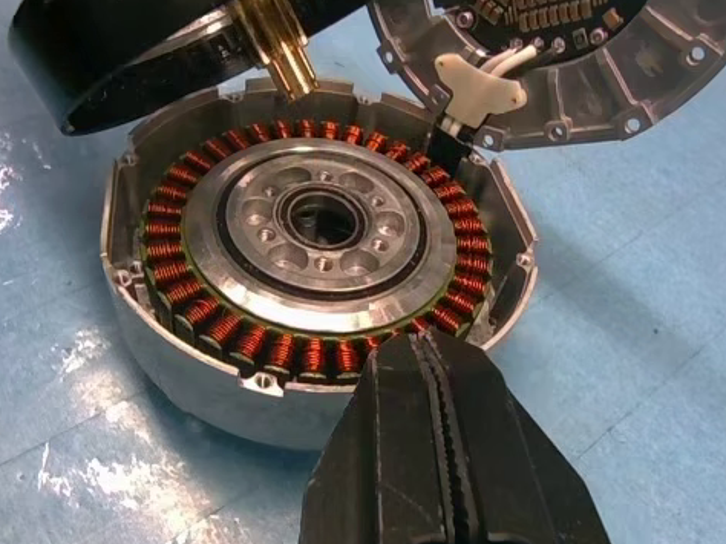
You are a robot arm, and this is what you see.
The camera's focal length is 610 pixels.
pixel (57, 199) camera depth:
7 in
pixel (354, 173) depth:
5 in
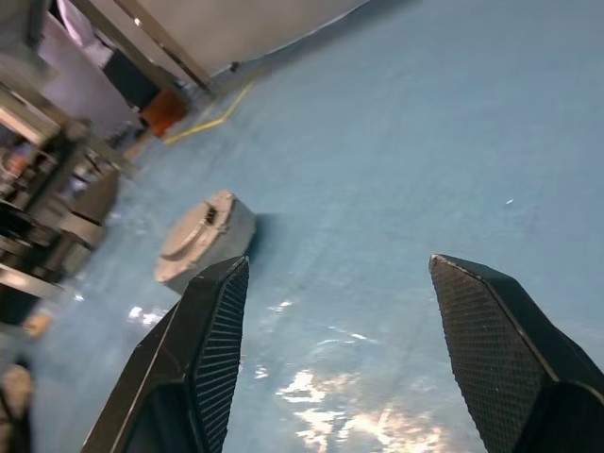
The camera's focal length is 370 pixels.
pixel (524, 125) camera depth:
8 in
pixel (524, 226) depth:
7 in
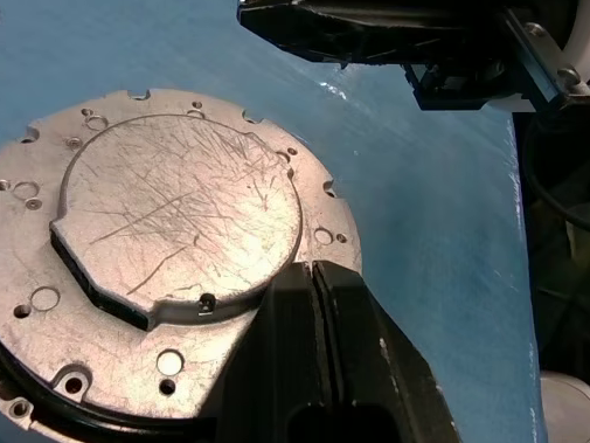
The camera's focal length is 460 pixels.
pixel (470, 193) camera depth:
10 in
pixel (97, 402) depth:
3 in
